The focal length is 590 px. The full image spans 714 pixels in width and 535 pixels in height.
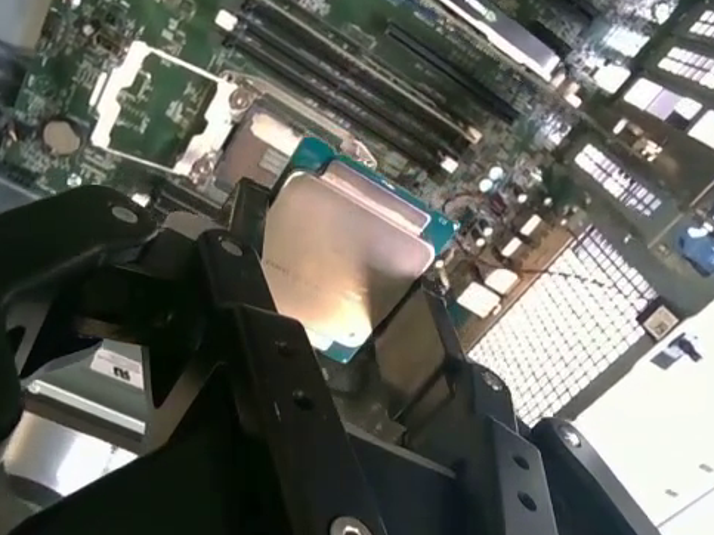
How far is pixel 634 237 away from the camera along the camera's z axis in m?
0.277

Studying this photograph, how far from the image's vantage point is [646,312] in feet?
0.858

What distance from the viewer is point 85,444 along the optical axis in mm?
418

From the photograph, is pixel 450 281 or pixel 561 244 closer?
pixel 561 244

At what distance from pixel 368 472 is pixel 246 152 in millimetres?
284

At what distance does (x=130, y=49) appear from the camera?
0.916 ft

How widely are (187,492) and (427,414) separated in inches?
2.54

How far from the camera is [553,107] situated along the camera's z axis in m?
0.344

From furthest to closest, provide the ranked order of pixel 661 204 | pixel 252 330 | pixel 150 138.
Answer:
pixel 150 138
pixel 661 204
pixel 252 330

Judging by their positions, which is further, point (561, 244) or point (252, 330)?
point (561, 244)

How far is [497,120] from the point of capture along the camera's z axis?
343mm

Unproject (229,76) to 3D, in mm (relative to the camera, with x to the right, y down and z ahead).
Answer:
(-71, -106, 321)

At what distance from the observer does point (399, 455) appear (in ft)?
0.292

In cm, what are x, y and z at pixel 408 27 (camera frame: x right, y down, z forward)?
(2.7, -12.8, 31.6)

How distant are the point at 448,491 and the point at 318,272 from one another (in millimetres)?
67

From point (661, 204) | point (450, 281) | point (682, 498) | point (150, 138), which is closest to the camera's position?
point (661, 204)

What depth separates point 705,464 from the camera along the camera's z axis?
0.548 m

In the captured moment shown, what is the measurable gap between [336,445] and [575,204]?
311 millimetres

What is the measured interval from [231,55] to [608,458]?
465 mm

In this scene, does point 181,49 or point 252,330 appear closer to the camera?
point 252,330

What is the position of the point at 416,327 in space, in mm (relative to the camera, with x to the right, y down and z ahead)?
(14, 15, 143)

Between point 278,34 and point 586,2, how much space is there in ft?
0.529

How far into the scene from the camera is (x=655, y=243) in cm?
26.7
